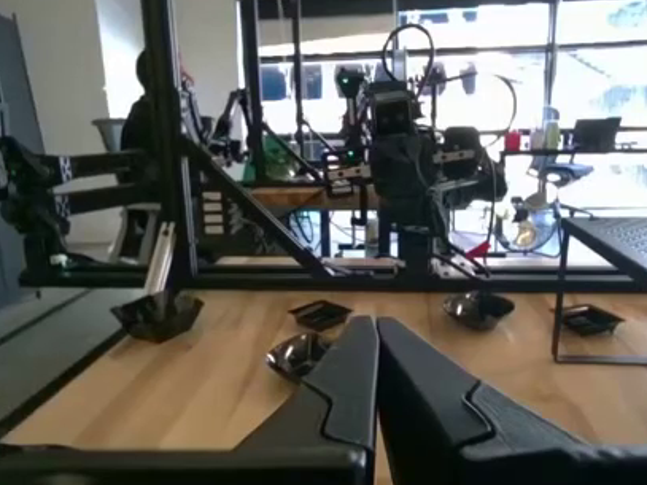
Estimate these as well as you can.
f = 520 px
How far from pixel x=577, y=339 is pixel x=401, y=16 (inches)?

About 157.2 in apart.

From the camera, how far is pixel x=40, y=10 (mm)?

Roughly 3447 mm.

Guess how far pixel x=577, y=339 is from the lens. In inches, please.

Pixel x=577, y=339 sits about 22.6 in away.

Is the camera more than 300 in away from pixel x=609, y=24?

no

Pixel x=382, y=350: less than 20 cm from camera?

yes

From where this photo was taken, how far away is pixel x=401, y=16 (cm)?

Somewhere near 408.3 cm.

